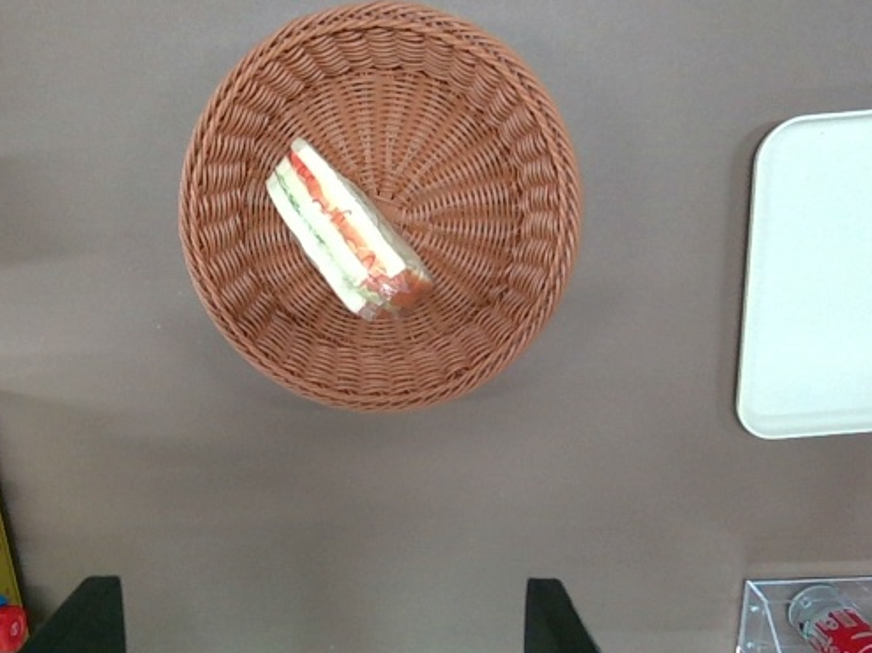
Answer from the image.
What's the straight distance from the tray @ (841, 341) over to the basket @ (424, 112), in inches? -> roughly 15.7 in
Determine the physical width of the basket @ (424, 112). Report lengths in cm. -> I'd put it at 28.9 cm.
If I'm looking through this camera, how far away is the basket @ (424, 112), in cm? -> It's roughly 51.4 cm from the lens.
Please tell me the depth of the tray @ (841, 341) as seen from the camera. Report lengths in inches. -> That's 22.5 in.
